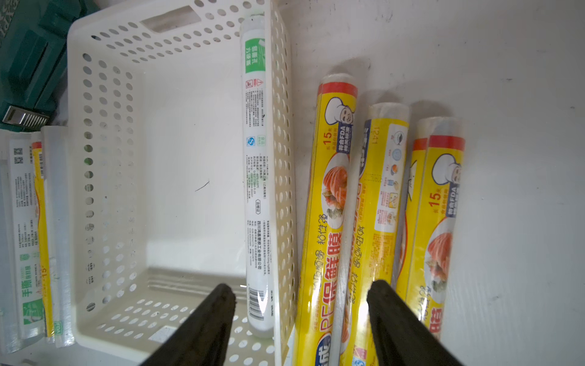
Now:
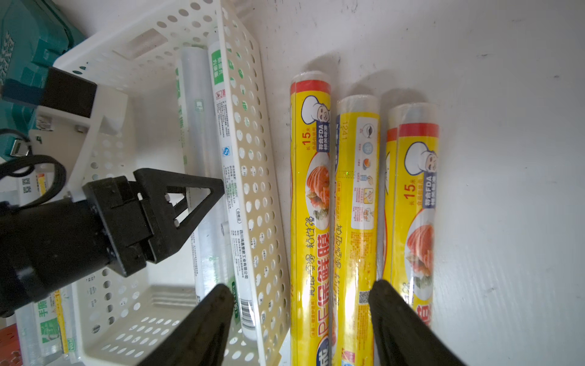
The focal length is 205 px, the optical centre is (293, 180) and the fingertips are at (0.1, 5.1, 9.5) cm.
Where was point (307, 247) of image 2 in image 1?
[318, 244]
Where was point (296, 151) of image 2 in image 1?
[316, 149]
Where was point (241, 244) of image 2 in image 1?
[258, 235]
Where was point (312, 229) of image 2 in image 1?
[324, 226]
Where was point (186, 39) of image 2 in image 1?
[219, 22]
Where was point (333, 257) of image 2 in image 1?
[351, 256]
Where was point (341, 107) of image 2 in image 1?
[373, 112]
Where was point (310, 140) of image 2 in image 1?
[330, 140]
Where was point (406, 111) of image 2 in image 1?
[436, 123]
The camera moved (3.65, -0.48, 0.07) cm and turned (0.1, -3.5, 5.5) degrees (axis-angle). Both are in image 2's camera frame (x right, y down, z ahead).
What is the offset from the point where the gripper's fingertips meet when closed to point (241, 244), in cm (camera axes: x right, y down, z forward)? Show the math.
Same point in image 1: (258, 235)
Lens distortion: small
Without the rotation = (258, 235) rotated by (-0.1, 3.5, -5.5) degrees = (276, 237)
Parallax in x = 276 − 241 = 35 px
Pixels from centre = 276 − 293 = -17 px
Depth = (focal length × move right − pixels from centre × move ahead) ÷ parallax = (205 × 3.65 − (-17) × 0.07) ÷ 35 = (748.25 − (-1.19)) ÷ 35 = 749.44 ÷ 35 = 21.4 cm
Right of the camera ≈ -5.4 cm
Down from the camera ≈ 6.2 cm
From the fingertips = (right, down, depth) − fingertips = (-5.4, 6.2, 21.4) − (0.1, 5.1, 9.5) = (-5.5, 1.1, 11.9) cm
If I closed now, would that point be between the fingertips? no
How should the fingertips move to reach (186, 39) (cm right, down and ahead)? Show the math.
Same point in image 1: (219, 22)
Lens distortion: small
Without the rotation = (219, 22) rotated by (-0.1, 3.5, -5.5) degrees = (219, 33)
Parallax in x = 219 − 186 = 33 px
Pixels from centre = 219 − 293 = -74 px
Depth = (focal length × move right − pixels from centre × move ahead) ÷ parallax = (205 × 3.65 − (-74) × 0.07) ÷ 33 = (748.25 − (-5.18)) ÷ 33 = 753.43 ÷ 33 = 22.8 cm
Right of the camera ≈ -12.0 cm
Down from the camera ≈ -14.6 cm
From the fingertips = (right, down, depth) − fingertips = (-12.0, -14.6, 22.8) − (0.1, 5.1, 9.5) = (-12.1, -19.7, 13.3) cm
If I closed now, would that point be between the fingertips? no
